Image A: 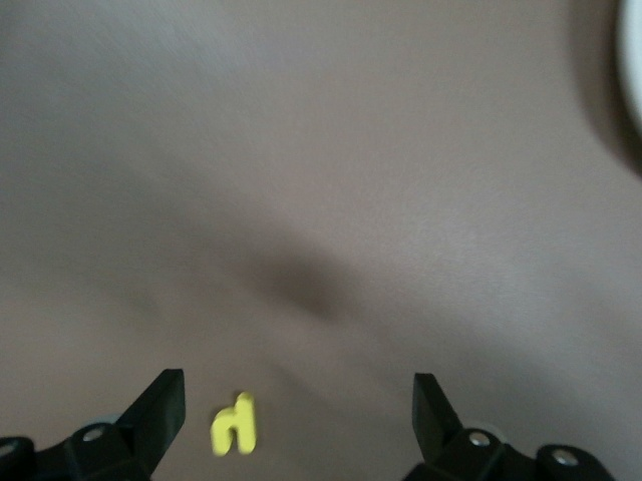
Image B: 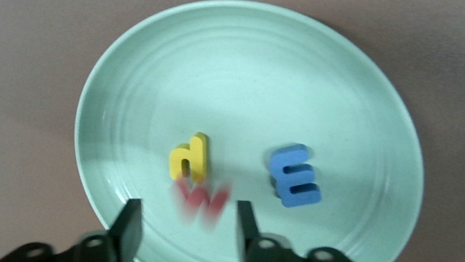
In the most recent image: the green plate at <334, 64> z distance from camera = 6.1 in
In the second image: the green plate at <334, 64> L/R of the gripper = right
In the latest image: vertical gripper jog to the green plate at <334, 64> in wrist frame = 3.3 in up
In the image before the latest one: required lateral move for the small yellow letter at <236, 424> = left
